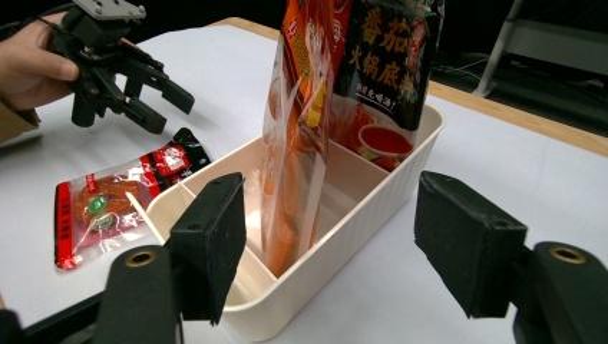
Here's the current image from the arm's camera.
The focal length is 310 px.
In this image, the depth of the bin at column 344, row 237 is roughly 20.3 cm.
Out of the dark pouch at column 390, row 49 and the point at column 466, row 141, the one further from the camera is the point at column 466, row 141.
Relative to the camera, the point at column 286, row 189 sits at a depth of 17.3 cm.
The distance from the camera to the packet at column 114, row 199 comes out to 30.1 cm.
